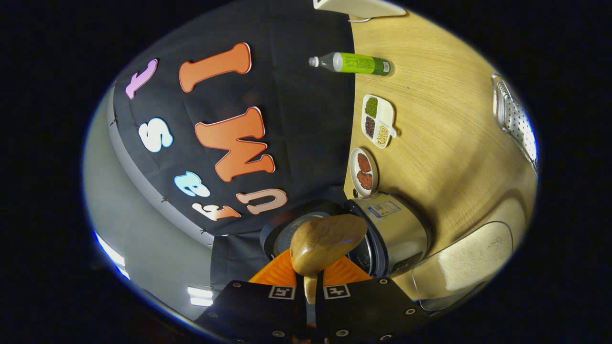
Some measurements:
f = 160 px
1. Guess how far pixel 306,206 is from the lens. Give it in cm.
Roughly 34.4 cm from the viewpoint.
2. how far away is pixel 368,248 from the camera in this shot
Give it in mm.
246 mm from the camera.
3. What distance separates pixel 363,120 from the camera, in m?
0.479 m from the camera.
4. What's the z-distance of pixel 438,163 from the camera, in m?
Maybe 0.224 m.
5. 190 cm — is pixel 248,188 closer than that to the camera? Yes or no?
Yes.
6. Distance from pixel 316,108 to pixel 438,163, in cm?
About 47.7 cm.
